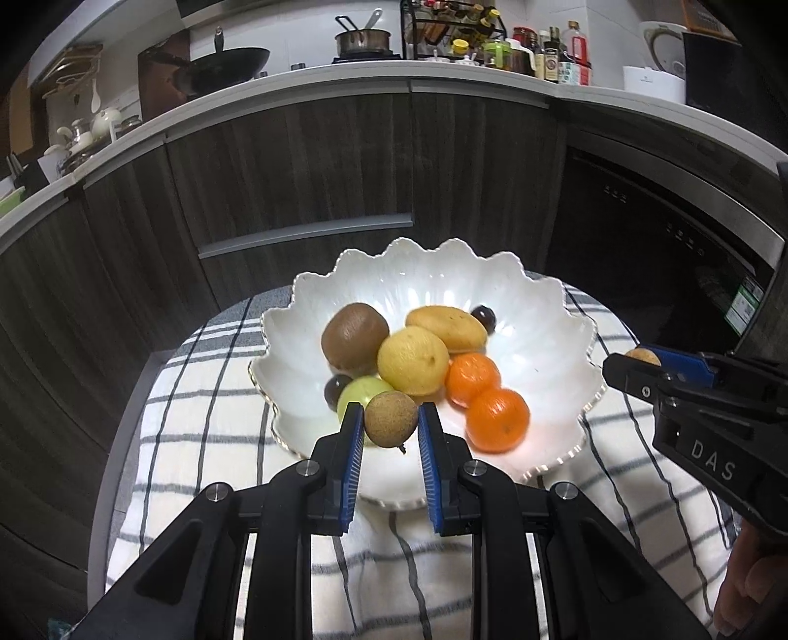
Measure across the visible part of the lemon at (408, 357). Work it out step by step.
Real span ≈ 5.5 cm
Endpoints: (381, 343), (445, 378)
Apparent span = √((445 − 381)² + (378 − 343)²) = 73 px
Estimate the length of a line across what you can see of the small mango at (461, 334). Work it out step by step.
Real span ≈ 7.3 cm
Endpoints: (419, 307), (485, 350)
Apparent span = √((485 − 419)² + (350 − 307)²) = 79 px
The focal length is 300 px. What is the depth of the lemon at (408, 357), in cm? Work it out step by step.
Distance = focal length × real span / apparent span = 300 × 5.5 / 73 = 22.6 cm
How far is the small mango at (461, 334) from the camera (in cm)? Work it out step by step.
Distance = focal length × real span / apparent span = 300 × 7.3 / 79 = 27.7 cm
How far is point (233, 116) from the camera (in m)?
0.478
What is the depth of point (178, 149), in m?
0.490
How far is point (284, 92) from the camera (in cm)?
46.7
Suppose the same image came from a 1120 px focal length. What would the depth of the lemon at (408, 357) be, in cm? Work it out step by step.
Distance = focal length × real span / apparent span = 1120 × 5.5 / 73 = 84.4 cm
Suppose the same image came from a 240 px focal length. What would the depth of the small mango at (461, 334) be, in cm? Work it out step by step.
Distance = focal length × real span / apparent span = 240 × 7.3 / 79 = 22.2 cm
